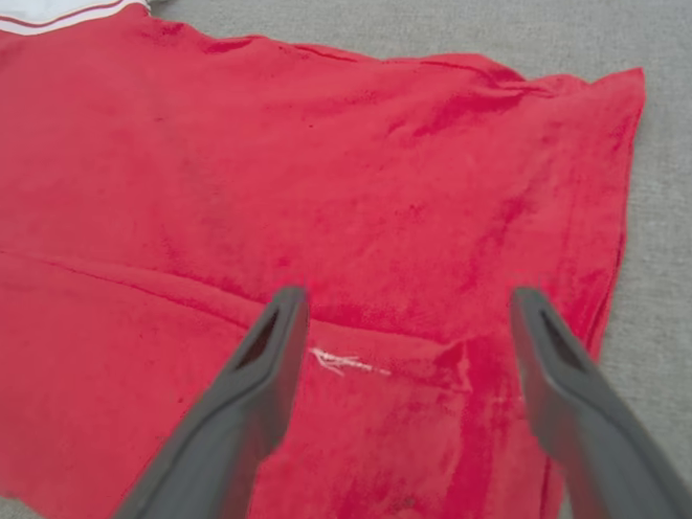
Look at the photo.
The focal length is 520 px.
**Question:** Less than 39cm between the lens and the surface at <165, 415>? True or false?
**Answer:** true

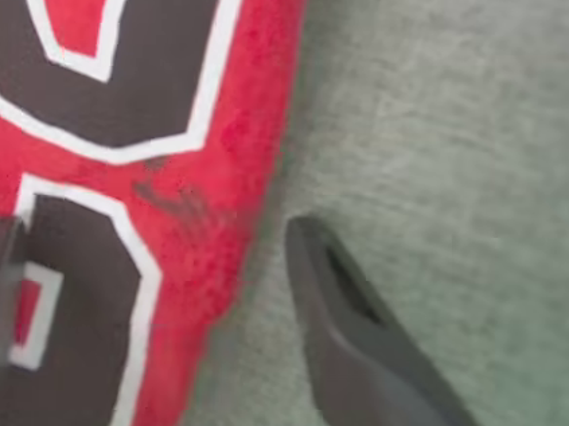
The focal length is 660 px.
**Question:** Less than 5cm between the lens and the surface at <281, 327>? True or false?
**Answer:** false

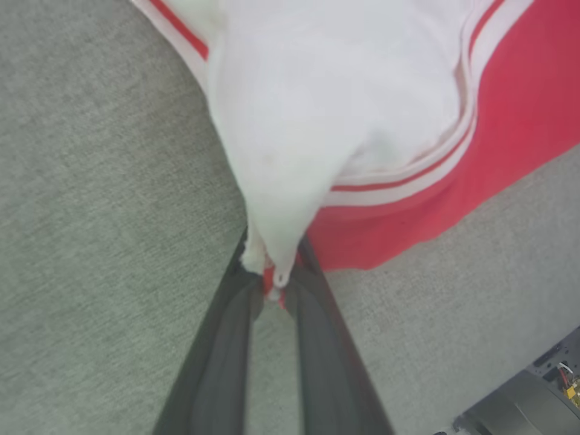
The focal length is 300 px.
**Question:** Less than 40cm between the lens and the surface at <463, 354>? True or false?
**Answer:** true

